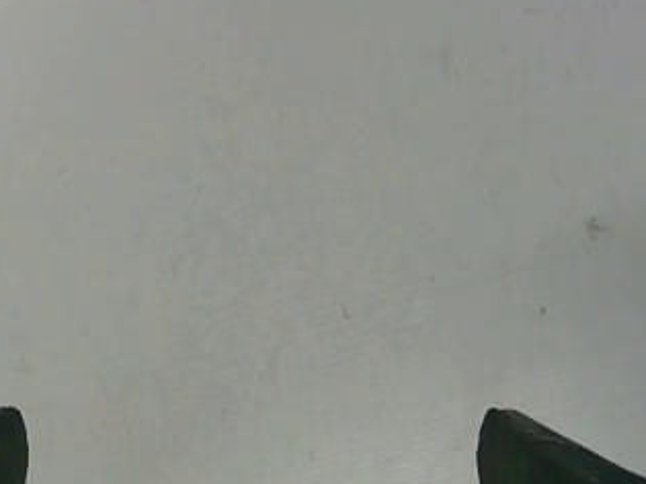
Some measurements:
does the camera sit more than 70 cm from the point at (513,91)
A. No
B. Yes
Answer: A
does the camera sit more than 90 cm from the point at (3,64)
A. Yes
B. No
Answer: B
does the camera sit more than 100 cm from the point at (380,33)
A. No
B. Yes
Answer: A
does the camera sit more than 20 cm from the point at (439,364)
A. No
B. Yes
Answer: B
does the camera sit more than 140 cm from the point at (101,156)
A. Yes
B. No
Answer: B
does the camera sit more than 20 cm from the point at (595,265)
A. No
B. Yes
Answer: B
